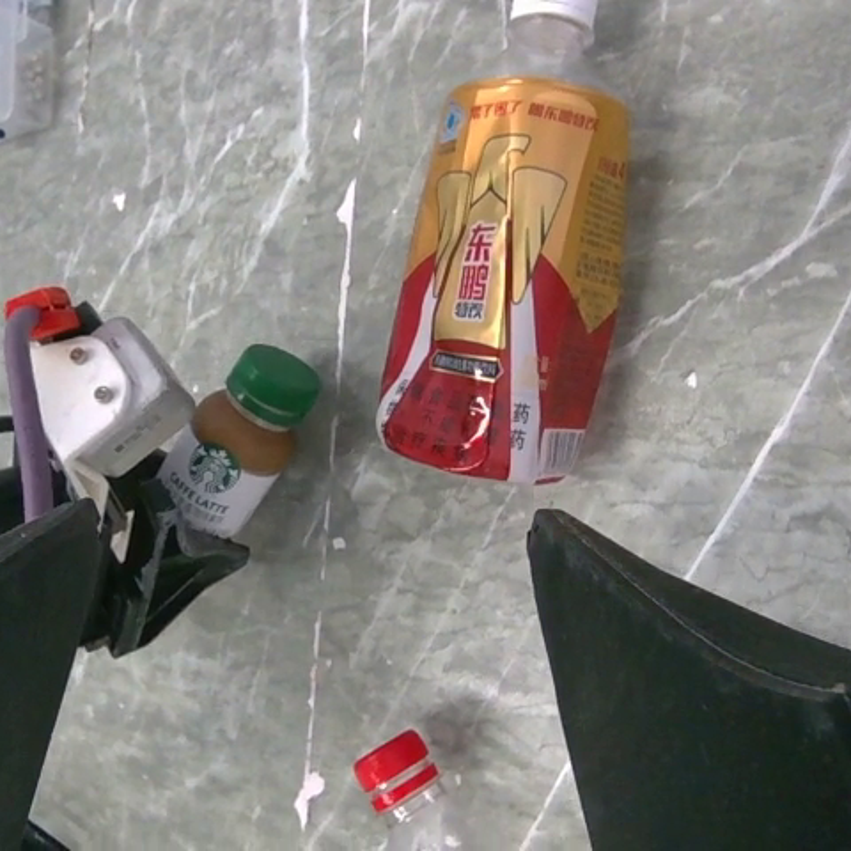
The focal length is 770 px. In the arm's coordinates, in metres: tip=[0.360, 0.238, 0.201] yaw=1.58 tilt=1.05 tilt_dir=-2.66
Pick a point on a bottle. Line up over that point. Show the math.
Bottle: at (500, 337)
Going straight down, the gripper lands at: (630, 476)
Offset right in the image ≈ -0.022 m
Offset up in the image ≈ 0.049 m
Image right, in the arm's axes = (cos(yaw), sin(yaw)) = (cos(1.58), sin(1.58)) = (-0.009, 1.000)
Image up, in the arm's axes = (-sin(yaw), cos(yaw)) = (-1.000, -0.009)
Move = offset right * image right + offset up * image up = -0.022 * (-0.009, 1.000) + 0.049 * (-1.000, -0.009) = (-0.049, -0.022) m
Target = tip + move = (0.360, 0.238) + (-0.049, -0.022) = (0.311, 0.216) m
Distance to move = sqrt((-0.049)^2 + (-0.022)^2) = 0.054 m
Lined up already (within 0.02 m)? 0.054 >= 0.02, so no
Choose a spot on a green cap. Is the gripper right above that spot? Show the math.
Green cap: at (272, 380)
Going straight down, the gripper lands at: (630, 476)
Offset right in the image ≈ -0.144 m
Offset up in the image ≈ 0.040 m
Image right, in the arm's axes = (cos(yaw), sin(yaw)) = (cos(1.58), sin(1.58)) = (-0.009, 1.000)
Image up, in the arm's axes = (-sin(yaw), cos(yaw)) = (-1.000, -0.009)
Move = offset right * image right + offset up * image up = -0.144 * (-0.009, 1.000) + 0.040 * (-1.000, -0.009) = (-0.039, -0.144) m
Target = tip + move = (0.360, 0.238) + (-0.039, -0.144) = (0.321, 0.094) m
Distance to move = sqrt((-0.039)^2 + (-0.144)^2) = 0.149 m
Lined up (within 0.02 m)? 0.149 >= 0.02, so no
